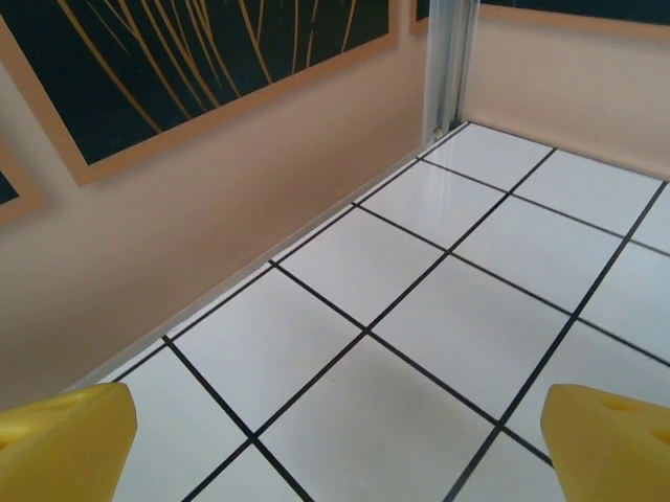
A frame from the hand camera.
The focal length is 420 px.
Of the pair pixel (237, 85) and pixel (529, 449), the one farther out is pixel (237, 85).
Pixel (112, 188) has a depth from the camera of 0.27 m.
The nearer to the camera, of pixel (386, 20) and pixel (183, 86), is pixel (183, 86).
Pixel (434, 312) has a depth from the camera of 0.29 m.
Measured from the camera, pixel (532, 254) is 0.32 m away.
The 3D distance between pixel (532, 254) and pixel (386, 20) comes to 0.26 m.
